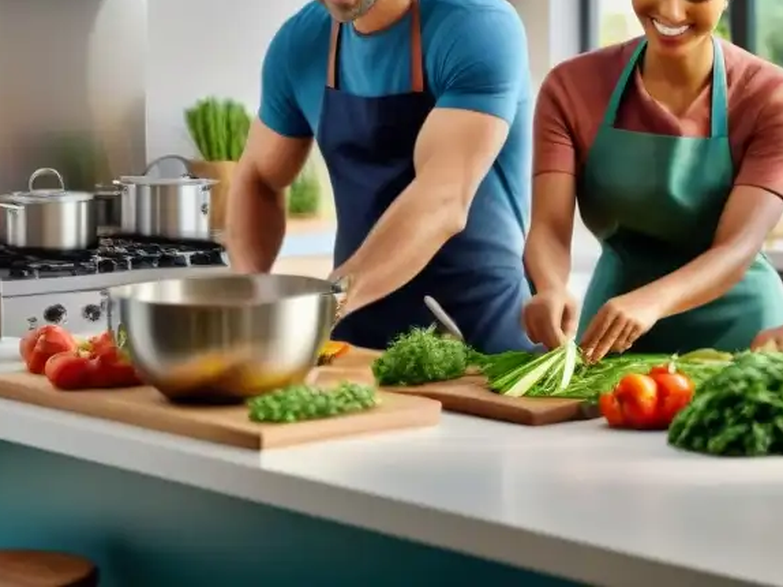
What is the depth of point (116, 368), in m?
2.727
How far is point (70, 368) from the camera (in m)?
2.717
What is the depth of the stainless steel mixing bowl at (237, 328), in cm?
252.5
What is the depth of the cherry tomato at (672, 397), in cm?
249.0
